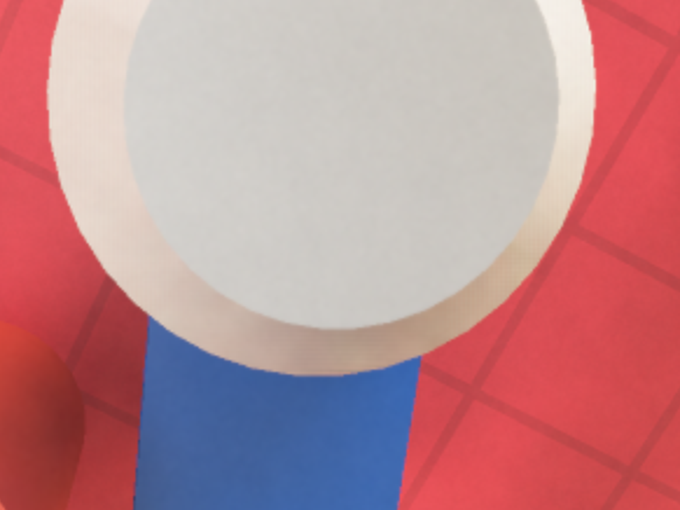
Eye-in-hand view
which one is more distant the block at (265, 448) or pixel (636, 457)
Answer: Pixel (636, 457)
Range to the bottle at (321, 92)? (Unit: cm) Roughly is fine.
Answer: Around 7 centimeters
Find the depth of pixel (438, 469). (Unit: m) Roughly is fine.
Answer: Around 0.26 meters
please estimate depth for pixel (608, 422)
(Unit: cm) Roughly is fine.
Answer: Around 26 centimeters
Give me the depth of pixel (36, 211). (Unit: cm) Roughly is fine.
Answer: Around 25 centimeters
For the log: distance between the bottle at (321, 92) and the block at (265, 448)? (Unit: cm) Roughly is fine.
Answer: Around 14 centimeters
